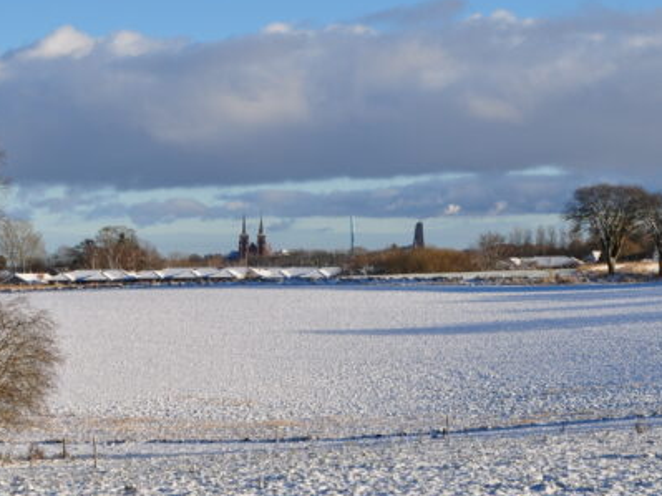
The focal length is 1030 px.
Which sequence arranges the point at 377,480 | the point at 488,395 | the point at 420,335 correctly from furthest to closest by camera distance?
the point at 420,335, the point at 488,395, the point at 377,480

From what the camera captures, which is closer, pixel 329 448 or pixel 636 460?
pixel 636 460

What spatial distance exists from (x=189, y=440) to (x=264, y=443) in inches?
126

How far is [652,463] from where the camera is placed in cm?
1903

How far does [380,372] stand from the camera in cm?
5282

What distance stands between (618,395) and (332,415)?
10.9 meters

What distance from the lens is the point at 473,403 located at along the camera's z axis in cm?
4141

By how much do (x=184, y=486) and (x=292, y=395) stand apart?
2839 cm

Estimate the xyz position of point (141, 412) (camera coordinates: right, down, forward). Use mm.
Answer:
(-7814, 6803, 42070)

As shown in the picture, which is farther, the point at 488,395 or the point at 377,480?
the point at 488,395

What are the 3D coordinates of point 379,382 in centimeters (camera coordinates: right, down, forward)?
(224, 637, 4915)

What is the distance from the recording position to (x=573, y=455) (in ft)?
69.1

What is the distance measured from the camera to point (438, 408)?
40.8 metres

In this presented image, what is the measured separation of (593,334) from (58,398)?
34.0m

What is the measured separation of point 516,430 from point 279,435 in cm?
785

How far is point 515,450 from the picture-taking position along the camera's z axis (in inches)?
898

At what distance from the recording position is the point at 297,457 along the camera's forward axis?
2333 centimetres

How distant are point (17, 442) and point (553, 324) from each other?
4585 centimetres

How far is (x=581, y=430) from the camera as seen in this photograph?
94.3 feet

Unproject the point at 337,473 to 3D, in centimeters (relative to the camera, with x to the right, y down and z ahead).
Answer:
(12, 421, 1926)

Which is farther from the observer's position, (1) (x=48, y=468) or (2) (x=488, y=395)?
(2) (x=488, y=395)

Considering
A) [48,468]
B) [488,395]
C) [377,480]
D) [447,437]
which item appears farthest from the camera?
[488,395]

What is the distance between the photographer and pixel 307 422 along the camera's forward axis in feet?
126
